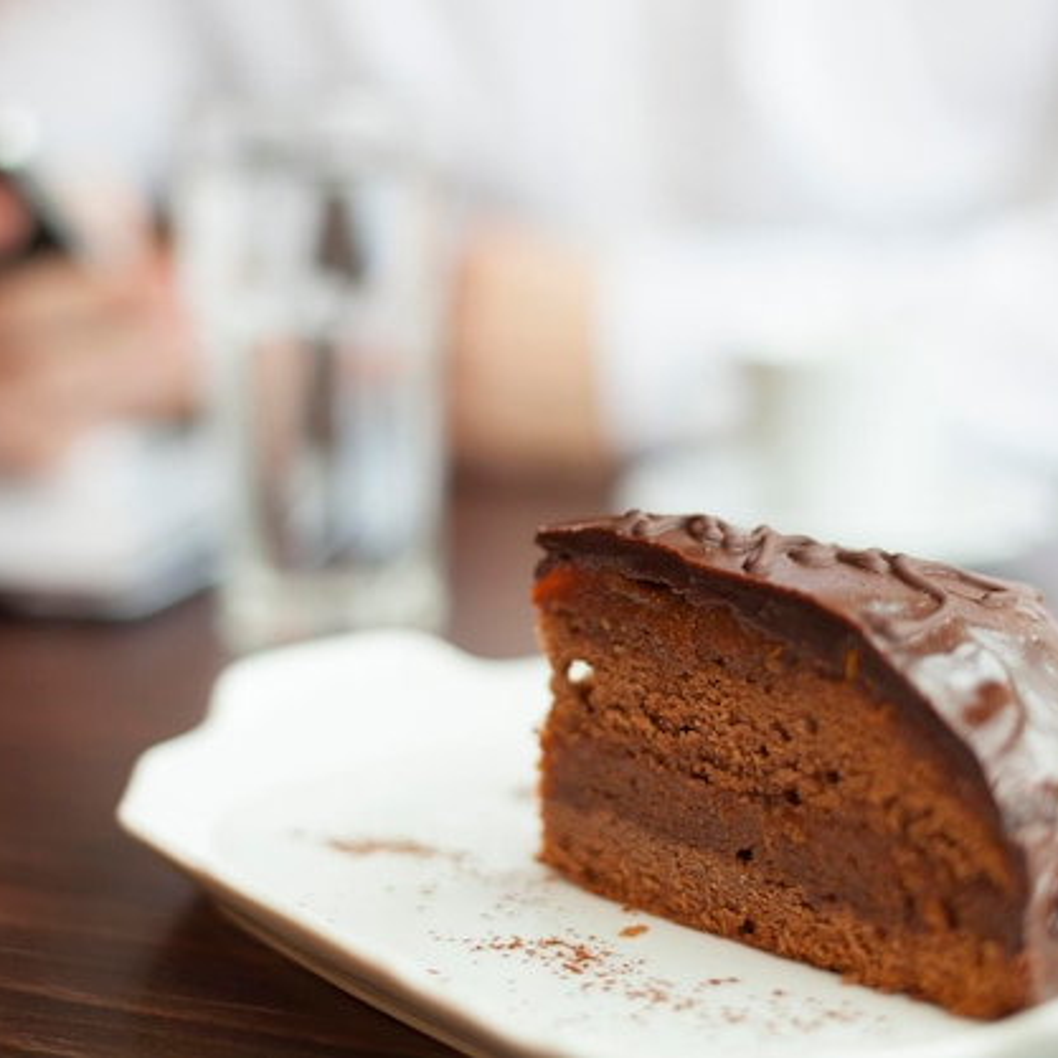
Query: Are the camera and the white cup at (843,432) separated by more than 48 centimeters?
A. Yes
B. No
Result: A.
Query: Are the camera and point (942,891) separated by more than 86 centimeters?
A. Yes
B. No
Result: B.
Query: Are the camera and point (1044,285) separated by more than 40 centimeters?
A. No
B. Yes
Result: B.
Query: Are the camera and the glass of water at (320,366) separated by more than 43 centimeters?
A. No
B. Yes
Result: B.
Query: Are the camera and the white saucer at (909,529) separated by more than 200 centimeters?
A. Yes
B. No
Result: B.
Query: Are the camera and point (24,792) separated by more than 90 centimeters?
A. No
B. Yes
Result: A.
